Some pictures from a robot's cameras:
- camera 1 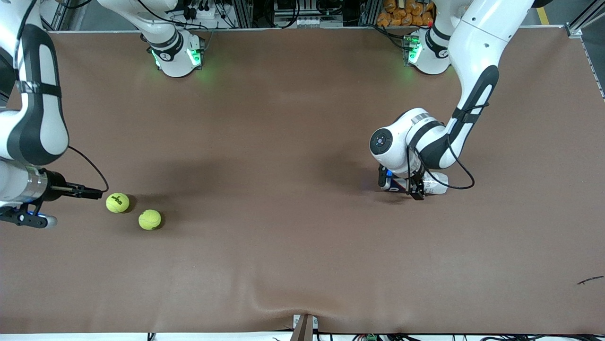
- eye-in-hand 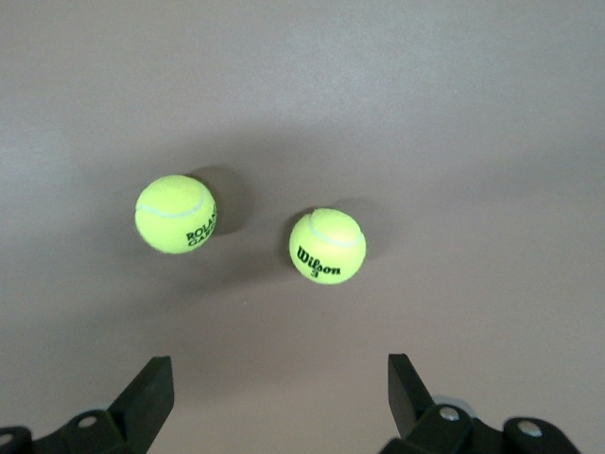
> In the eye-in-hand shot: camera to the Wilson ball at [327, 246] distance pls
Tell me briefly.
Close to 30.3 centimetres.
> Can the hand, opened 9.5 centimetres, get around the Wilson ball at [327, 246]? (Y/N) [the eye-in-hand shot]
Y
